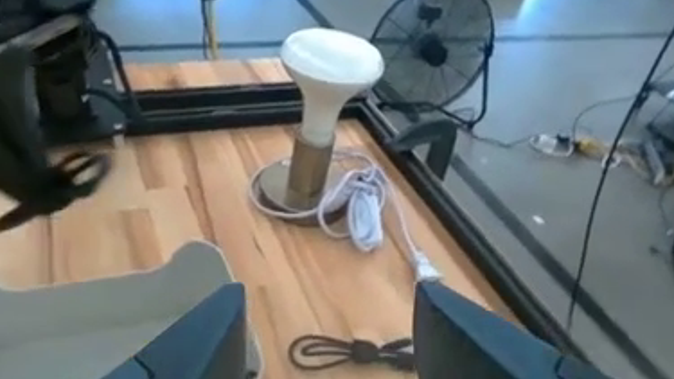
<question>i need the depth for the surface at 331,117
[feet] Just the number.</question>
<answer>1.8</answer>
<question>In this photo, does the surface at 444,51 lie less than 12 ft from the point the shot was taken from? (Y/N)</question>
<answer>Y.</answer>
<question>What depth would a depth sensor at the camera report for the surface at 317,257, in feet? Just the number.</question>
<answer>1.8</answer>
